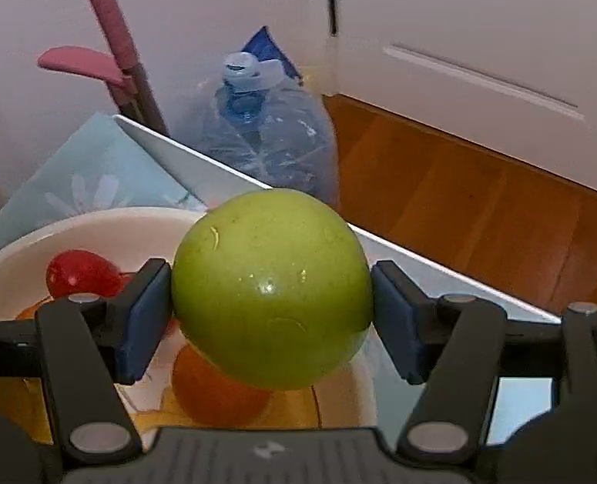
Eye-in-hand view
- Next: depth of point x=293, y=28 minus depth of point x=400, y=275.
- 45.0in
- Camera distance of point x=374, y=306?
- 5.3in
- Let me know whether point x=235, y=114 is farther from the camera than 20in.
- yes
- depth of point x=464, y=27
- 43.5in
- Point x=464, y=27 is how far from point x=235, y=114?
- 22.1in
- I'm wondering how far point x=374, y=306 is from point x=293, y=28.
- 49.2in
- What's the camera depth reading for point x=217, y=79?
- 43.8in
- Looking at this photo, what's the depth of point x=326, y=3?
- 49.4in
